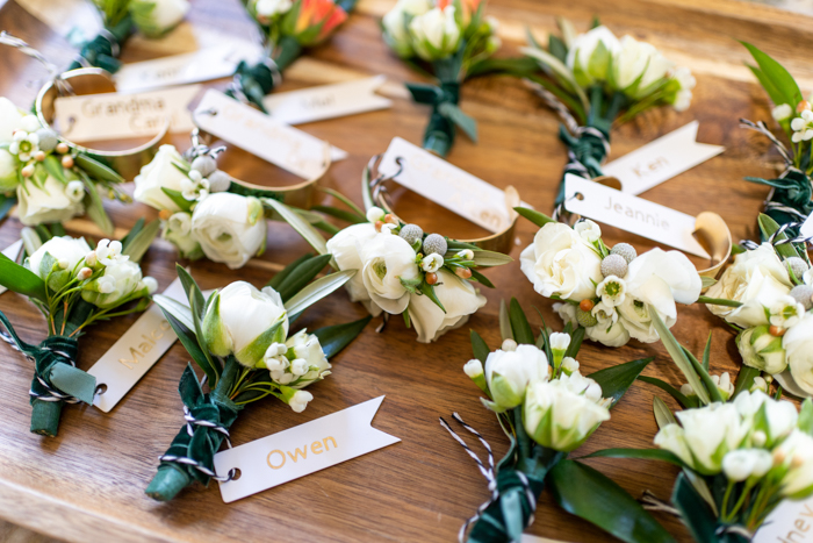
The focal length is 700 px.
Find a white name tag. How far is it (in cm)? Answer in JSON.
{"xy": [301, 450], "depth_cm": 24.5}
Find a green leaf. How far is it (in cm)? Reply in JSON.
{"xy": [639, 455], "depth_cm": 21.9}
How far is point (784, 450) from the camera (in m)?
0.20
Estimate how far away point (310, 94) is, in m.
0.34
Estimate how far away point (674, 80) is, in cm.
31.4
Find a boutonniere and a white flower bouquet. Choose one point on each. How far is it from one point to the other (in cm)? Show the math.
Boutonniere: pixel (401, 264), depth ~ 23.9 cm
White flower bouquet: pixel (244, 359), depth ~ 23.9 cm
Gap in the image plane ~ 6.3 cm
Depth gap = 23.9 - 23.9 = 0.0 cm
Distance = sqrt(gap in the image plane**2 + depth gap**2) = sqrt(6.3**2 + 0.0**2) = 6.3 cm
